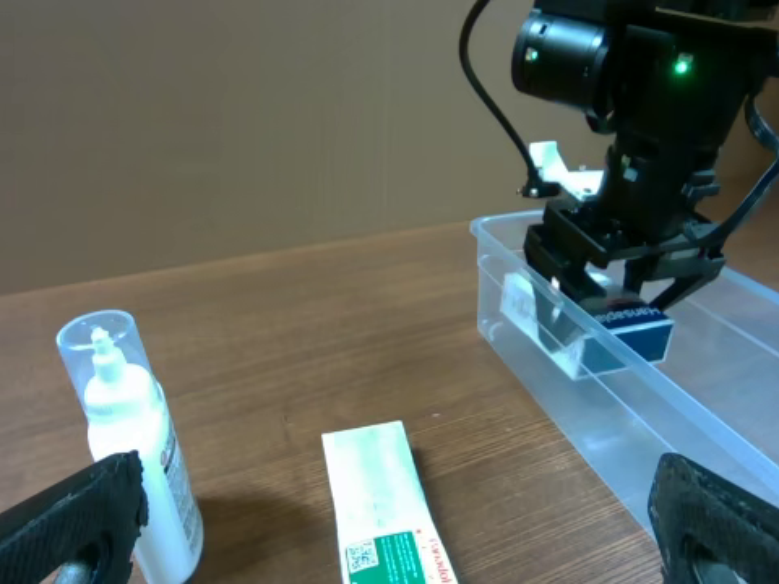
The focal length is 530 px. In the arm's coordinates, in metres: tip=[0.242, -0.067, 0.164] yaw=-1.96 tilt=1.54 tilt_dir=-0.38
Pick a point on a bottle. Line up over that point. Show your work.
Bottle: at (98, 339)
Where the gripper would land: below the picture
Error right in the picture ≈ -0.120 m
Error up in the picture ≈ 0.106 m
Picture right, in the arm's axes = (cos(yaw), sin(yaw)) = (cos(-1.96), sin(-1.96)) = (-0.379, -0.925)
Picture up, in the arm's axes = (-sin(yaw), cos(yaw)) = (0.925, -0.379)
Move = error right × picture right + error up × picture up = -0.120 × (-0.379, -0.925) + 0.106 × (0.925, -0.379) = (0.144, 0.071) m
Goal = tip + move = (0.242, -0.067) + (0.144, 0.071) = (0.386, 0.004) m
Distance to move = √(0.144² + 0.071²) = 0.161 m
Lined up before moving (within 0.02 m)? 0.161 ≥ 0.02, so no
